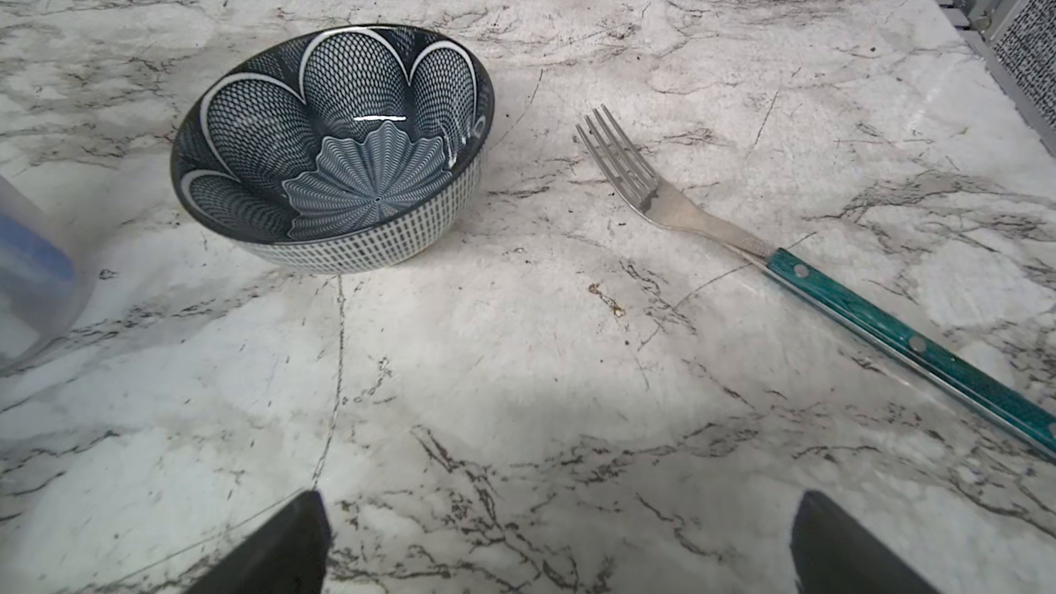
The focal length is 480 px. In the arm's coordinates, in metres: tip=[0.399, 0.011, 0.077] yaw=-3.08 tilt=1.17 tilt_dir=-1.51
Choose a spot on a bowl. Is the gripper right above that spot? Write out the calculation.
Bowl: at (340, 155)
Where the gripper would land: (563, 579)
Gap right in the picture ≈ -0.105 m
Gap up in the picture ≈ 0.151 m
Picture right, in the arm's axes = (cos(yaw), sin(yaw)) = (cos(-3.08), sin(-3.08)) = (-0.998, -0.062)
Picture up, in the arm's axes = (-sin(yaw), cos(yaw)) = (0.062, -0.998)
Move = gap right × picture right + gap up × picture up = -0.105 × (-0.998, -0.062) + 0.151 × (0.062, -0.998) = (0.114, -0.144) m
Goal = tip + move = (0.399, 0.011) + (0.114, -0.144) = (0.513, -0.133) m
Distance to move = √(0.114² + (-0.144)²) = 0.184 m
Lined up (within 0.02 m)? 0.184 ≥ 0.02, so no
